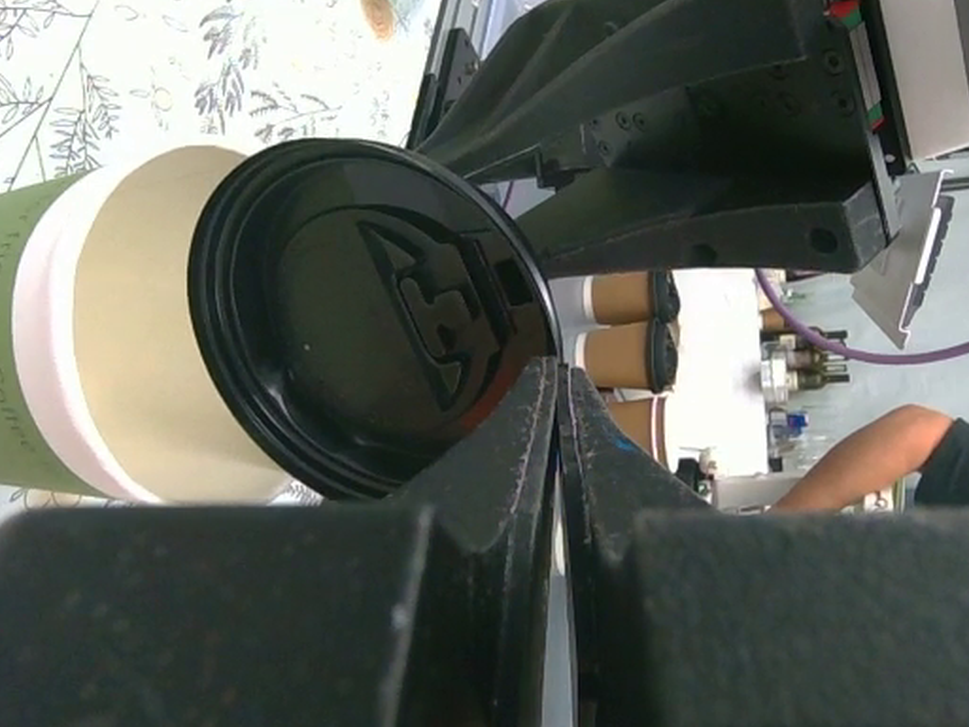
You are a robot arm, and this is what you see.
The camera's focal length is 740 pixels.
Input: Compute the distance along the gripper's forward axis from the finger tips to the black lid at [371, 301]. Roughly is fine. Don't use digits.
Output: One inch
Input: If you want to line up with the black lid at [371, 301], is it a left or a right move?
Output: Left
